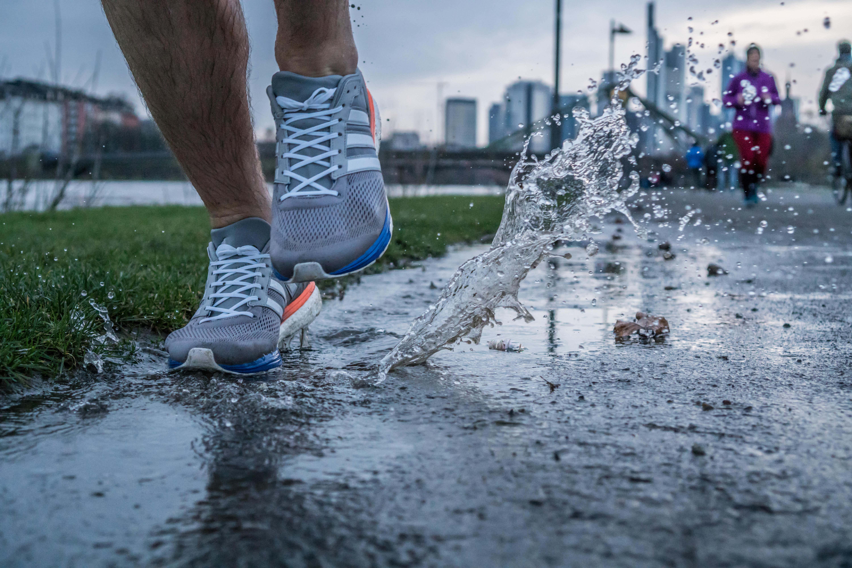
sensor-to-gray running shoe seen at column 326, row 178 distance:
1.15 meters
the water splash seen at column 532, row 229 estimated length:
0.49 meters
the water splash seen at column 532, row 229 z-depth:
1.34 meters
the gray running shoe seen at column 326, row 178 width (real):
0.11 meters
